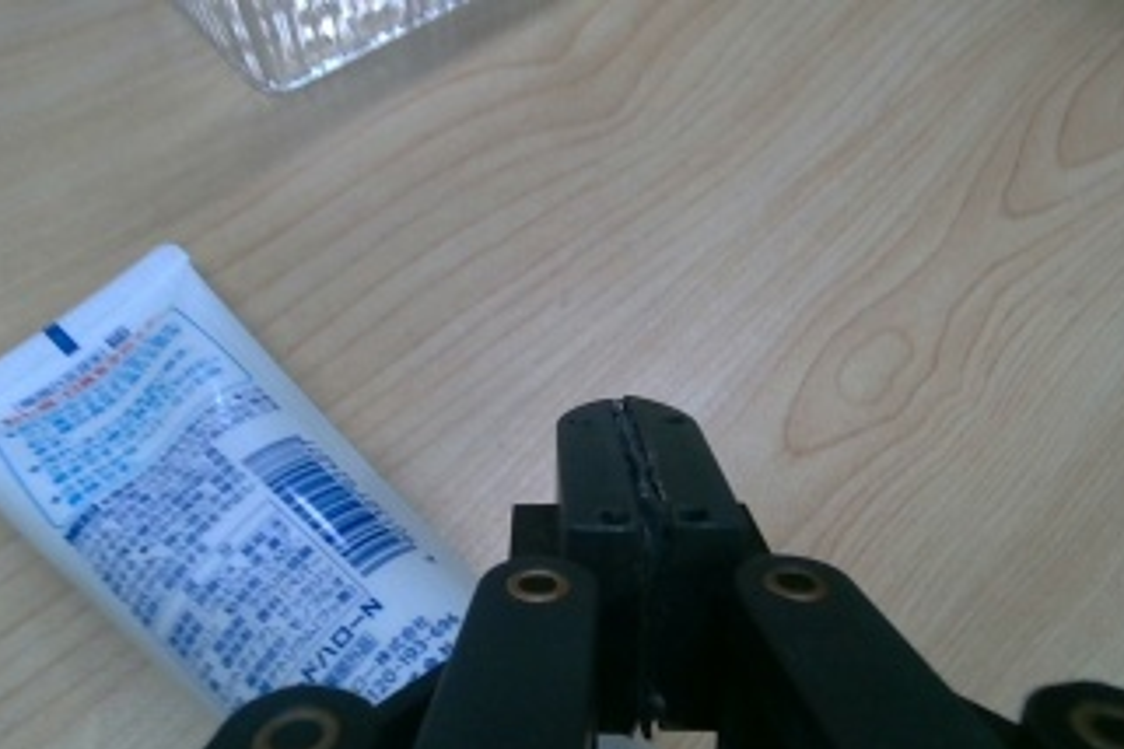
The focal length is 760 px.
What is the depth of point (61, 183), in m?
0.181
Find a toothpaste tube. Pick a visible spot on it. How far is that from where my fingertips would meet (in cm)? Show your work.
Where the fingertips would meet: pixel (604, 470), depth ≈ 11.4 cm
Toothpaste tube: pixel (138, 439), depth ≈ 13.5 cm
Forward = object depth - fingertip depth = 13.5 - 11.4 = 2.1 cm
Right of the fingertips ≈ -8.1 cm
Down from the fingertips ≈ -0.4 cm
Straight-line distance = √(forward² + right² + down²) = √(2.1² + (-8.1)² + (-0.4)²) = 8.4 cm
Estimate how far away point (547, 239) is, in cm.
18.3
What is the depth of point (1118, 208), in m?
0.200
